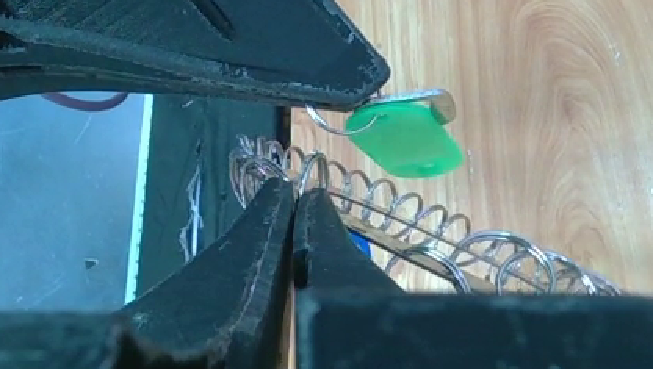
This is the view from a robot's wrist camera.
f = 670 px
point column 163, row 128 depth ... 50.0 centimetres.
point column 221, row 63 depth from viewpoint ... 14.3 centimetres.
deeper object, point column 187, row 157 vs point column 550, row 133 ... Point column 187, row 157.
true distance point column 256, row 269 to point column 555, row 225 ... 25.3 centimetres.
